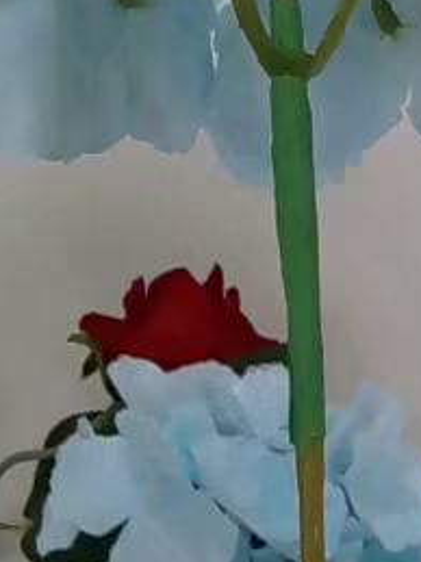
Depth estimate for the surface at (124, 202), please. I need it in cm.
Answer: ~48.9 cm
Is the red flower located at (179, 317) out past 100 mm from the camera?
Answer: Yes
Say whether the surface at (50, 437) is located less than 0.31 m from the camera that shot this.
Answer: No
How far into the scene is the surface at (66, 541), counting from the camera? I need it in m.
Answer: ~0.293 m
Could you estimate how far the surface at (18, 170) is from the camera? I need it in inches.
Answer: ~21.5 in
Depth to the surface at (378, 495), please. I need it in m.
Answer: ~0.256 m
